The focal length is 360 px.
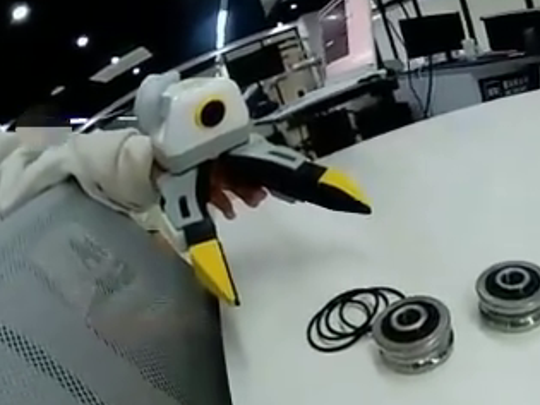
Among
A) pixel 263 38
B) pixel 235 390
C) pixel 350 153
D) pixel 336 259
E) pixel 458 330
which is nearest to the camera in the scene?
pixel 458 330

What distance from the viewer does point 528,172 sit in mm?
300

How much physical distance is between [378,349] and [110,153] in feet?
0.991

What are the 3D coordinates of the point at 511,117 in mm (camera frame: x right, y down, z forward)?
(387, -168, 509)

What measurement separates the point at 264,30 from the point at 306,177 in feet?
17.113

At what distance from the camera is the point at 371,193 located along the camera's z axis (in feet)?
1.325

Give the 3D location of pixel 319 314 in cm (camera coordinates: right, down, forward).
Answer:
(3.2, 7.5, 23.4)

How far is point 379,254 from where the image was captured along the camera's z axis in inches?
10.66

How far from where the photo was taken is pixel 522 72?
1.791 m

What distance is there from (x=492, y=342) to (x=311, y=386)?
0.331ft

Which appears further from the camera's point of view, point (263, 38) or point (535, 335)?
point (263, 38)

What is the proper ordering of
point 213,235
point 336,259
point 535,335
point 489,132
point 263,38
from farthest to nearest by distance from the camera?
1. point 263,38
2. point 489,132
3. point 336,259
4. point 213,235
5. point 535,335

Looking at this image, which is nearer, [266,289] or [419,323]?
[419,323]

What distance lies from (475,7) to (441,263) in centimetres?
437.1

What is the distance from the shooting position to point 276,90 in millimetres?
4233

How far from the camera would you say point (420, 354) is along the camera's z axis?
0.147 meters

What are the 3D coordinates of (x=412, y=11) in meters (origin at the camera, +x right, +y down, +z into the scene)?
(1.593, -2.623, 4.083)

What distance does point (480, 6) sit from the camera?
3.203m

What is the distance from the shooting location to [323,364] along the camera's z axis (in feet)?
0.623

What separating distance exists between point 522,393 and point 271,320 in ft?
0.589

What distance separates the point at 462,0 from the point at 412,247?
14.631ft

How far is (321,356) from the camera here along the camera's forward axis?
19.7cm

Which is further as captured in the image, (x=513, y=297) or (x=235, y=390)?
(x=235, y=390)
